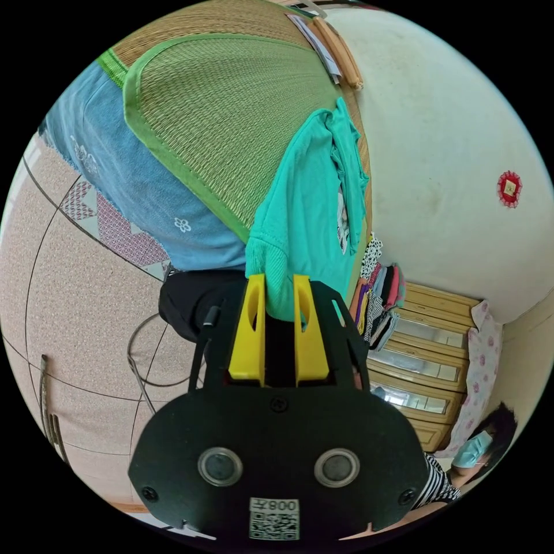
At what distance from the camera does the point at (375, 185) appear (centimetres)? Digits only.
93.4
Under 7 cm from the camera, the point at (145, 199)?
no
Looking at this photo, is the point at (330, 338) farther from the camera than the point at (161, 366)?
no
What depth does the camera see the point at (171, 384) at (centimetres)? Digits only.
73.0
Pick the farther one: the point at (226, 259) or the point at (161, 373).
point at (161, 373)
